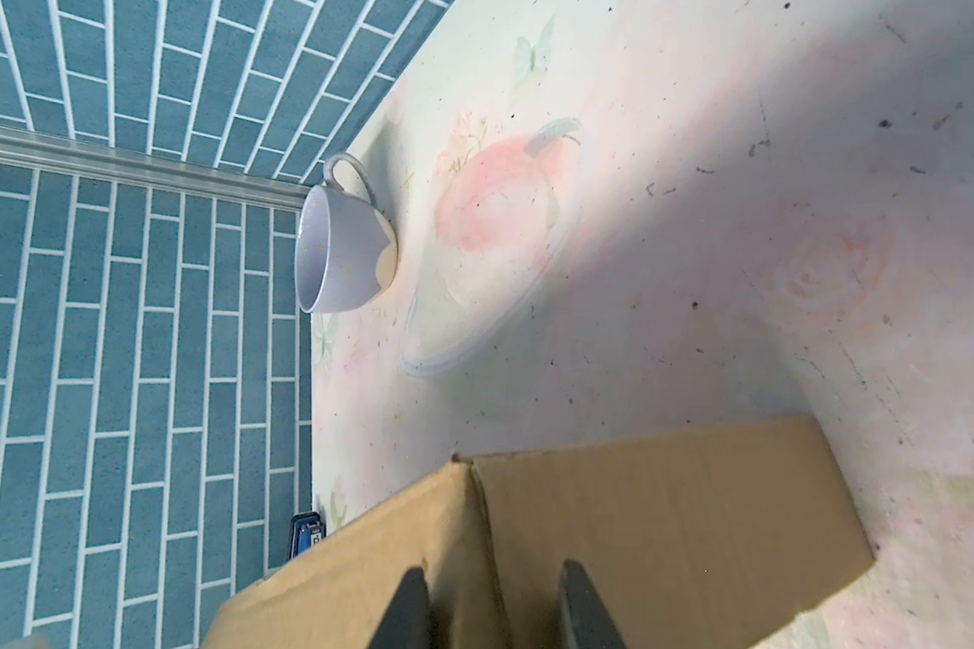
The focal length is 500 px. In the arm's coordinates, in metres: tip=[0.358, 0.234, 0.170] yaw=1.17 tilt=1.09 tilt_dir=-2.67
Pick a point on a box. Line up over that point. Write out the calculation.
Box: pixel (710, 526)
Going straight down, the gripper lands at: (751, 513)
Error right in the picture ≈ 0.006 m (measured parallel to the ground, though from here the point appears left of the landing spot)
Error up in the picture ≈ 0.002 m
Picture right, in the arm's axes = (cos(yaw), sin(yaw)) = (cos(1.17), sin(1.17)) = (0.390, 0.921)
Picture up, in the arm's axes = (-sin(yaw), cos(yaw)) = (-0.921, 0.390)
Move = error right × picture right + error up × picture up = 0.006 × (0.390, 0.921) + 0.002 × (-0.921, 0.390) = (0.000, 0.006) m
Target = tip + move = (0.358, 0.234) + (0.000, 0.006) = (0.358, 0.240) m
Distance to move = √(0.000² + 0.006²) = 0.006 m
Lined up to begin with (within 0.02 m)? 0.006 < 0.02, so yes
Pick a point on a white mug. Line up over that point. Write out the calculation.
White mug: pixel (345, 251)
Going straight down, the gripper lands at: (751, 513)
Error right in the picture ≈ -0.367 m
Error up in the picture ≈ 0.142 m
Picture right, in the arm's axes = (cos(yaw), sin(yaw)) = (cos(1.17), sin(1.17)) = (0.390, 0.921)
Picture up, in the arm's axes = (-sin(yaw), cos(yaw)) = (-0.921, 0.390)
Move = error right × picture right + error up × picture up = -0.367 × (0.390, 0.921) + 0.142 × (-0.921, 0.390) = (-0.274, -0.283) m
Target = tip + move = (0.358, 0.234) + (-0.274, -0.283) = (0.084, -0.049) m
Distance to move = √((-0.274)² + (-0.283)²) = 0.394 m
Lined up to begin with (within 0.02 m)? 0.394 ≥ 0.02, so no
